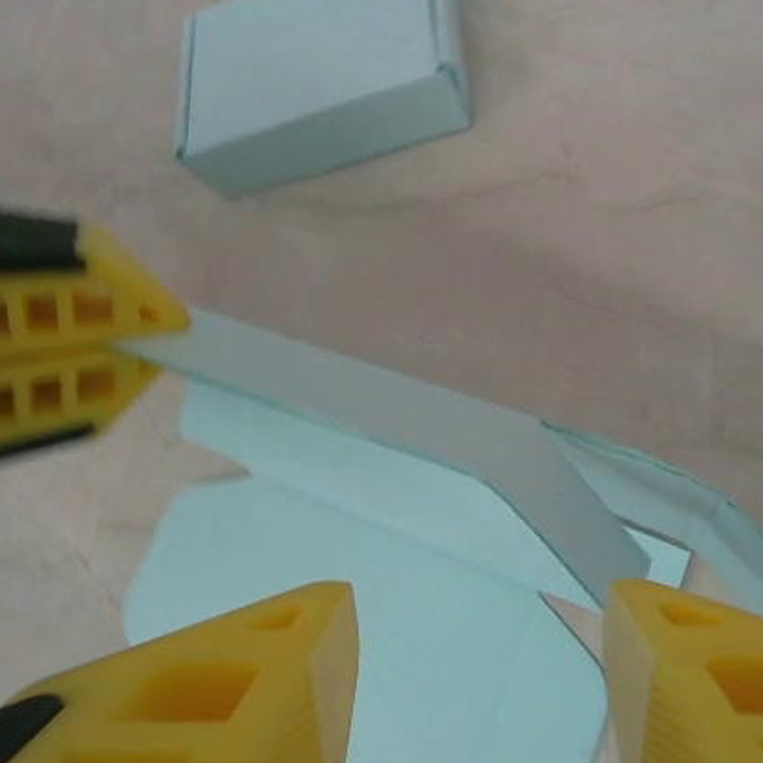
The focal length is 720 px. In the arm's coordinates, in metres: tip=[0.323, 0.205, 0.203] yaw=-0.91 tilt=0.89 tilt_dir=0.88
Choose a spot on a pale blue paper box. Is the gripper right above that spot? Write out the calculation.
Pale blue paper box: pixel (322, 70)
Spot straight below the gripper: (612, 642)
Gap right in the image ≈ -0.119 m
Gap up in the image ≈ 0.267 m
Image right, in the arm's axes = (cos(yaw), sin(yaw)) = (cos(-0.91), sin(-0.91)) = (0.614, -0.790)
Image up, in the arm's axes = (-sin(yaw), cos(yaw)) = (0.790, 0.614)
Move = gap right × image right + gap up × image up = -0.119 × (0.614, -0.790) + 0.267 × (0.790, 0.614) = (0.138, 0.258) m
Target = tip + move = (0.323, 0.205) + (0.138, 0.258) = (0.461, 0.463) m
Distance to move = √(0.138² + 0.258²) = 0.293 m
Lined up (within 0.02 m)? 0.293 ≥ 0.02, so no
